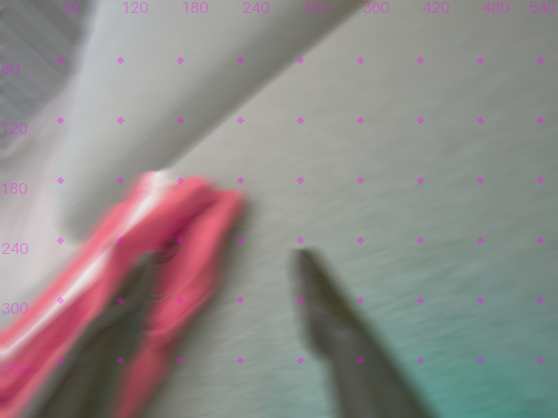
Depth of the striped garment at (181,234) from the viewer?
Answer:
18.1 cm.
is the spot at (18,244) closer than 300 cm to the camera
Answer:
Yes.
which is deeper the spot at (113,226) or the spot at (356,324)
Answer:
The spot at (113,226).
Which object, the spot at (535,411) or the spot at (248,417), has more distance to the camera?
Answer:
The spot at (248,417).
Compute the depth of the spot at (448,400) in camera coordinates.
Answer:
10.1 cm.
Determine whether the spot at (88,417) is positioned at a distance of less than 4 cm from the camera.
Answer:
No.
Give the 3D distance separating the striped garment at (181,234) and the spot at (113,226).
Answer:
8.1 cm.
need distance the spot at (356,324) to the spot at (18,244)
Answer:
187.2 cm.
